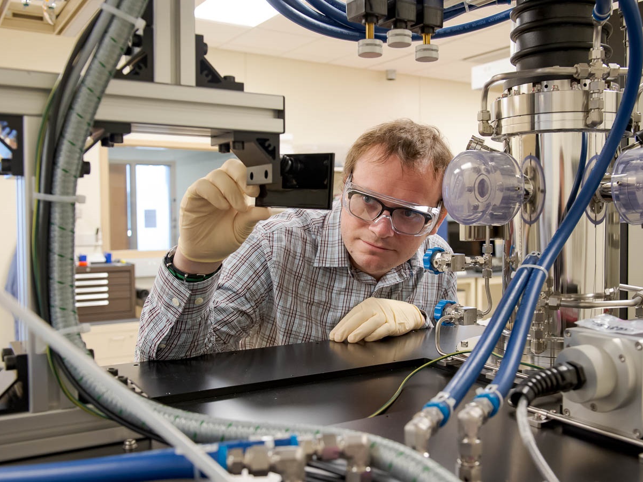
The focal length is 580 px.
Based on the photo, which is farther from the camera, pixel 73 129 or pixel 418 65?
pixel 418 65

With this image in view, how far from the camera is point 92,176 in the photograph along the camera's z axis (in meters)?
4.20

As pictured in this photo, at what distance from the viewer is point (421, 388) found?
2.43ft

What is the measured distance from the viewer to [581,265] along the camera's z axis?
689mm

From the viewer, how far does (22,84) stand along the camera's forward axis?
531 millimetres

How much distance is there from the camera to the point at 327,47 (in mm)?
4677

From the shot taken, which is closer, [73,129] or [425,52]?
[73,129]

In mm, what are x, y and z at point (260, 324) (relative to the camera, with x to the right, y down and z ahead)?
(-181, 250, 1742)

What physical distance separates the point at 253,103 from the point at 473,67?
4665mm

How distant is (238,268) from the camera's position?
163 cm

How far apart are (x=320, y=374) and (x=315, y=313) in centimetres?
87

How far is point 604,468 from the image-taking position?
1.60ft

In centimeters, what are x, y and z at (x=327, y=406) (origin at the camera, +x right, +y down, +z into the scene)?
(1, 19, 68)

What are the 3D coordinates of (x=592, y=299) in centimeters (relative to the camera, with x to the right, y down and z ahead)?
(33, 7, 69)

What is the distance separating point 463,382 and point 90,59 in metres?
0.42

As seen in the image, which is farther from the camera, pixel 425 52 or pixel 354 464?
pixel 425 52

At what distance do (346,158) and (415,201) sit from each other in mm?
359

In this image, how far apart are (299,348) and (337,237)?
697 millimetres

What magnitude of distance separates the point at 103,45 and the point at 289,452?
1.17 ft

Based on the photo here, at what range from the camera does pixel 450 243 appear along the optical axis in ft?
15.5

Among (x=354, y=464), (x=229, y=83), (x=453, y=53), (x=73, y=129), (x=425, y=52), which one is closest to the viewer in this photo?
(x=354, y=464)

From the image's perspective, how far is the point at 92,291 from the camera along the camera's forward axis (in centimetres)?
377

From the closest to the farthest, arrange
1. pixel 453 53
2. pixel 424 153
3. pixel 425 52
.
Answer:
pixel 425 52, pixel 424 153, pixel 453 53
